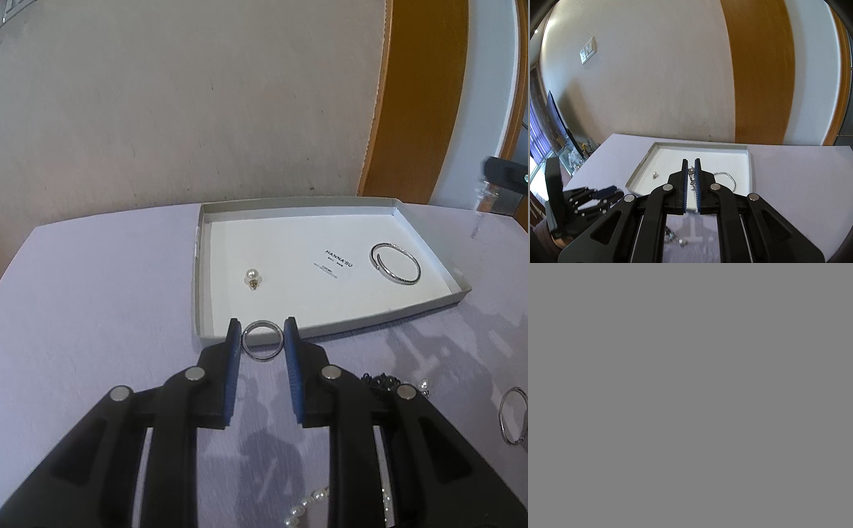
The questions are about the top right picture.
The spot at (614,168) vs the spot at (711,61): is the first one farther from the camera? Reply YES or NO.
YES

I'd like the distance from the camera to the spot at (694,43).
Somewhere near 10.1 in.

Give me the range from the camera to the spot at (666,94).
The camera is 14.7 in from the spot at (666,94).

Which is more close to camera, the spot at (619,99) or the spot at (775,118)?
the spot at (775,118)

